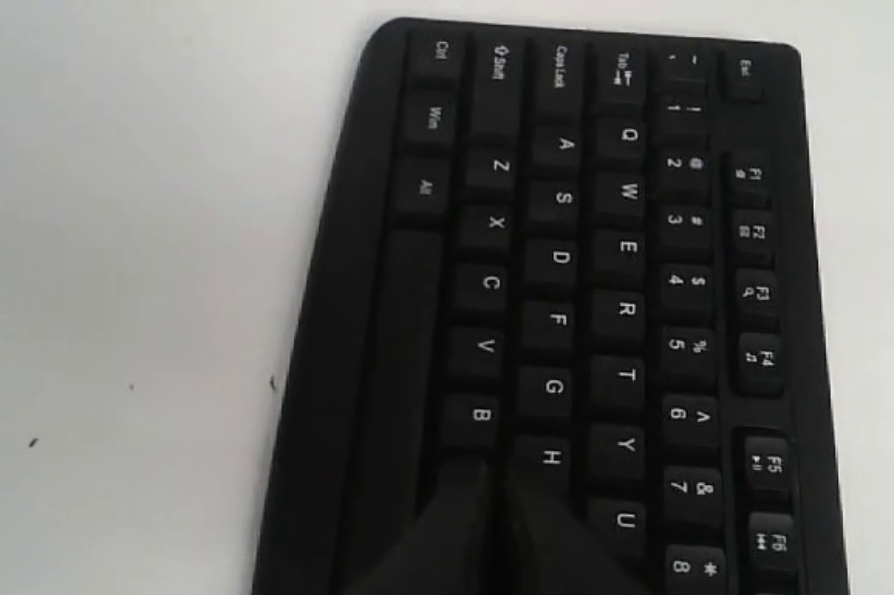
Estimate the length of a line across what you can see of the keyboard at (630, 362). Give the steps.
Actual size ≈ 14.6 cm
Endpoints: (299, 322), (827, 387)
Apparent size = √((827 − 299)² + (387 − 322)²) = 532 px
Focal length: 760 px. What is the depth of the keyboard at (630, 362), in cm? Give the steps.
Depth = focal length × actual size / apparent size = 760 × 14.6 / 532 = 20.9 cm
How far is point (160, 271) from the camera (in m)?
0.231
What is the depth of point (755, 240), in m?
0.219
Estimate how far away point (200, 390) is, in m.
0.219
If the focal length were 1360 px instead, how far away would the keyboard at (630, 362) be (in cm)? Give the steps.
Depth = focal length × actual size / apparent size = 1360 × 14.6 / 532 = 37.3 cm
